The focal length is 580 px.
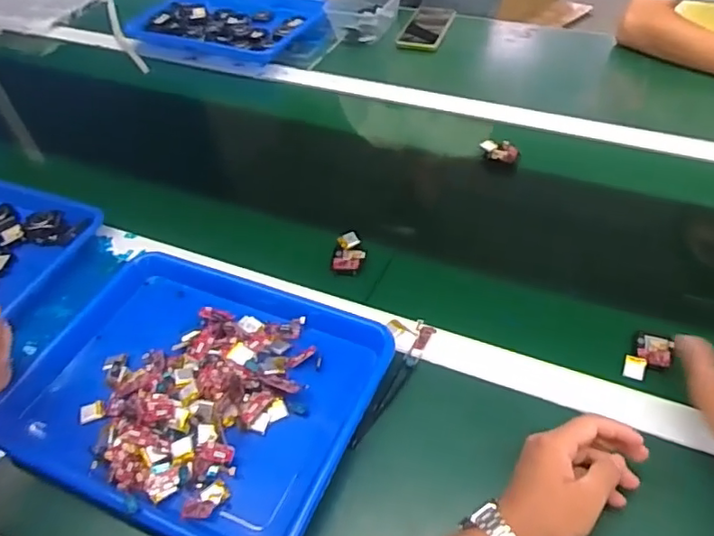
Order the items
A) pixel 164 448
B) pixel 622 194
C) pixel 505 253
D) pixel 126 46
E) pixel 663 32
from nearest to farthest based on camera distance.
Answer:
pixel 164 448 < pixel 663 32 < pixel 126 46 < pixel 622 194 < pixel 505 253

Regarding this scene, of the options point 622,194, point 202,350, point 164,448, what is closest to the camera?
point 164,448

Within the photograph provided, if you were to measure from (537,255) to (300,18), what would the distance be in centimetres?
71.1

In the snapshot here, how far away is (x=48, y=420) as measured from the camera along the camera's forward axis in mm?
595

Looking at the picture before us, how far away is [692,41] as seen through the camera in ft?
2.747

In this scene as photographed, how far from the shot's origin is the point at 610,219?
3.996 ft

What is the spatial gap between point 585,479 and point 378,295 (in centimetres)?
29.6

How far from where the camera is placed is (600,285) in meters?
1.253

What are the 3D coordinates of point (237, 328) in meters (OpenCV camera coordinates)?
(-0.121, 0.061, 0.600)

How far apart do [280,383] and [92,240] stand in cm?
33.7

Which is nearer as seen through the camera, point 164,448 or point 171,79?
point 164,448

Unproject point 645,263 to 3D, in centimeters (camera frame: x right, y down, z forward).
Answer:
(62.0, -0.9, 120.0)

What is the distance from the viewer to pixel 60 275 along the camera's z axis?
0.700 metres

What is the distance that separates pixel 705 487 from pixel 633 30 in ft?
2.434

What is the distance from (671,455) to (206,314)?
454mm

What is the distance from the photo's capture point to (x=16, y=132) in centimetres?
146.9

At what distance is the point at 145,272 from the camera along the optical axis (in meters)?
0.669

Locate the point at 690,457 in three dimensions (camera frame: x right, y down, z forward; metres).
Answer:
(0.275, 0.156, 0.459)

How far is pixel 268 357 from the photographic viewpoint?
1.909 ft

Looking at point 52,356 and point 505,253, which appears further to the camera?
point 505,253

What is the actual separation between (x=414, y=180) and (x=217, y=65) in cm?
76.9

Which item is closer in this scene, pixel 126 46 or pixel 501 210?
pixel 126 46

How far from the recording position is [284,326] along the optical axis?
0.601 m
